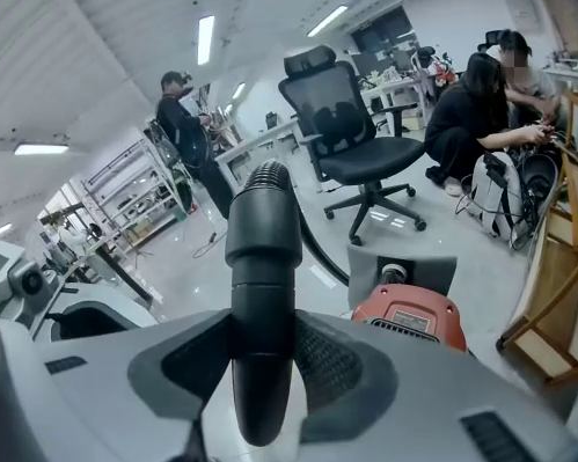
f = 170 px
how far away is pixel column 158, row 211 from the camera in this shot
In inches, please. Along the camera's viewing axis, pixel column 158, row 211 is 140.2 inches out.
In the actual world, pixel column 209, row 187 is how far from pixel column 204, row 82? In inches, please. The actual distance between pixel column 209, row 187 and pixel column 204, row 82 is close to 147.3 inches.
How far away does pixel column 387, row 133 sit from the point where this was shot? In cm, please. The depth of pixel column 387, row 133 is 252.1 centimeters.
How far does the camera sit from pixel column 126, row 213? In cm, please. Along the camera's viewing axis, pixel column 126, row 213 is 308.5 centimeters out.
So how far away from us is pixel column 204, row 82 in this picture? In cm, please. Pixel column 204, row 82 lies at roughly 306.7 centimeters from the camera.
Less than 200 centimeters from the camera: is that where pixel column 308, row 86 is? Yes.
